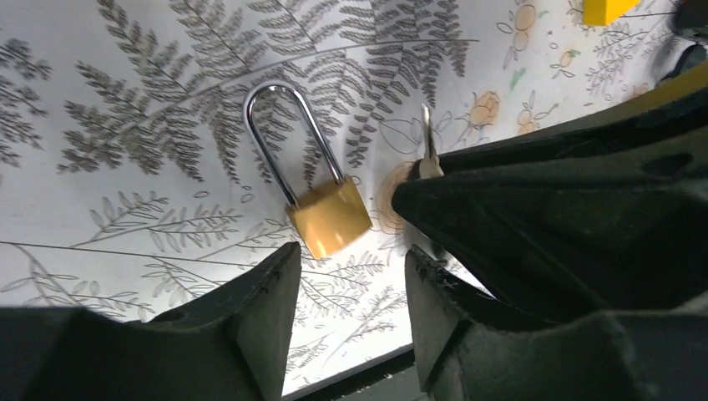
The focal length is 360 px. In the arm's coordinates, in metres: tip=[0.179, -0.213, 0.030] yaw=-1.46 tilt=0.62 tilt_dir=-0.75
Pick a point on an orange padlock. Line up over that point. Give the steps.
Orange padlock: pixel (328, 213)
Going straight down, the gripper lands at: (348, 246)
Offset right in the picture ≈ -0.007 m
Offset up in the picture ≈ 0.017 m
Picture right, in the arm's axes = (cos(yaw), sin(yaw)) = (cos(-1.46), sin(-1.46)) = (0.111, -0.994)
Picture up, in the arm's axes = (-sin(yaw), cos(yaw)) = (0.994, 0.111)
Move = offset right × picture right + offset up × picture up = -0.007 × (0.111, -0.994) + 0.017 × (0.994, 0.111) = (0.016, 0.009) m
Target = tip + move = (0.179, -0.213) + (0.016, 0.009) = (0.195, -0.204) m
Distance to move = √(0.016² + 0.009²) = 0.018 m
Already lined up (within 0.02 m)? 0.018 < 0.02, so yes
